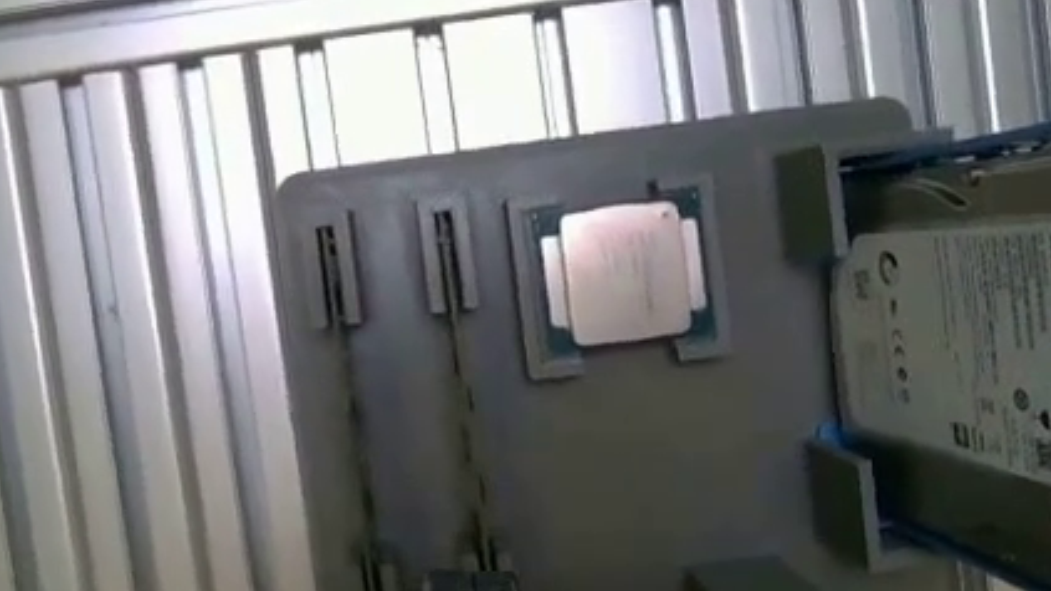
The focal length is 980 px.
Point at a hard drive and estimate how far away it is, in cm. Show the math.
Location: (1010, 316)
Edge pixels: (1011, 152), (1011, 574)
Size in pixels = 574 - 152 = 422 px
Physical size ≈ 10.1 cm
Depth = focal length * physical size / size in pixels = 980 * 10.1 / 422 = 23.5 cm
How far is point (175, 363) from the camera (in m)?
0.32
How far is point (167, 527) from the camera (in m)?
0.32
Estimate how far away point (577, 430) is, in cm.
31.7
